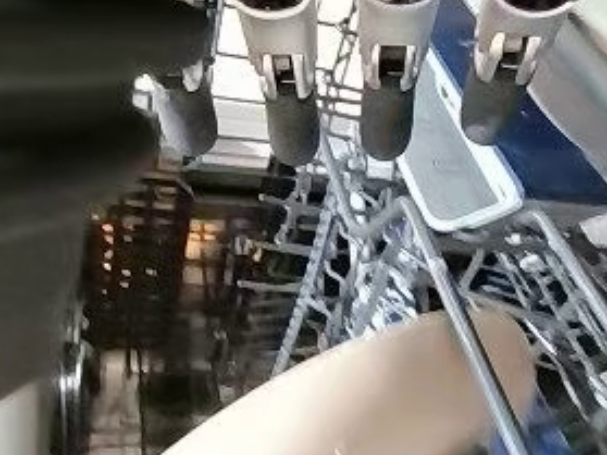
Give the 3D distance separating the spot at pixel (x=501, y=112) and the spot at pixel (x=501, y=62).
Approx. 1.8 cm
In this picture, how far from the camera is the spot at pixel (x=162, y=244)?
Approx. 55.6 cm
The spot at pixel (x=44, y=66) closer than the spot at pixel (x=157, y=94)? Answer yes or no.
Yes
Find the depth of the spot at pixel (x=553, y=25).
Approx. 13.2 cm
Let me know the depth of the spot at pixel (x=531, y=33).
Approx. 13.4 cm
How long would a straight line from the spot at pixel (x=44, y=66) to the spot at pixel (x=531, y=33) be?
Approx. 10.5 cm
